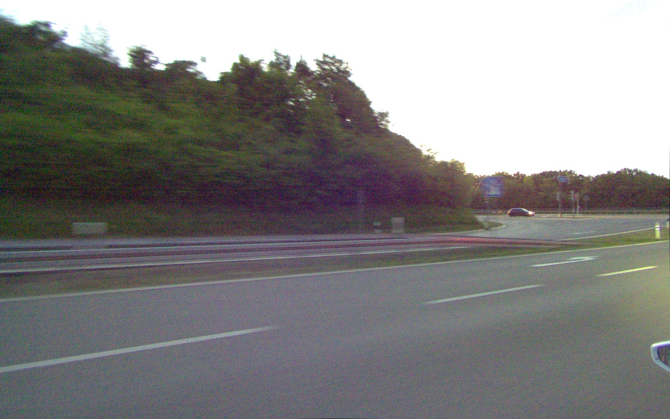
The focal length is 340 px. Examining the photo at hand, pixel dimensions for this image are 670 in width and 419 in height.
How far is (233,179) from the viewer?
22.2 meters

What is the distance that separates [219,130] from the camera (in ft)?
88.4

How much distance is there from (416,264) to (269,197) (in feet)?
48.2

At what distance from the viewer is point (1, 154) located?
1716cm

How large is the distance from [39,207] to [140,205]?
4472mm

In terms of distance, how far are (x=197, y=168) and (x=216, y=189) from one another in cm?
172

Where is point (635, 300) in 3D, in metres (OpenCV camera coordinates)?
(5.45, 1.56, 6.27)

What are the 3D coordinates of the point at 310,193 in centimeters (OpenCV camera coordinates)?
(-209, -132, 2639)

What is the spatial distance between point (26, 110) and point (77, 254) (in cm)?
2128

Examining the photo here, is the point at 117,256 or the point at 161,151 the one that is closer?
the point at 117,256

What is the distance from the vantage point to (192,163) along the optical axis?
851 inches

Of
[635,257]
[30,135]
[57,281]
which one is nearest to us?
[57,281]

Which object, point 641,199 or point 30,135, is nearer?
point 30,135

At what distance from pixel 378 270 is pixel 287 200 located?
1596 cm

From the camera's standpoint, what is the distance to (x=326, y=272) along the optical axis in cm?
958

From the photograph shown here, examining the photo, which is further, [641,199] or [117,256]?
[641,199]

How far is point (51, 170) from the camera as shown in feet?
57.7

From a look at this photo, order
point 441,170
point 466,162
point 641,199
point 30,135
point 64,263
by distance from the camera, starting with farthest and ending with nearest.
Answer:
point 641,199, point 466,162, point 441,170, point 30,135, point 64,263

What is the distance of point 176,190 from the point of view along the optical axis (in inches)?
819

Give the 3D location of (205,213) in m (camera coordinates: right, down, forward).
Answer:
(-8.16, 0.08, 21.21)

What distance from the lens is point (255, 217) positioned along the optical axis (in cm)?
2258

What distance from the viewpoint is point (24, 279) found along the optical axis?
25.6ft

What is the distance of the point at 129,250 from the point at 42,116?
52.2ft
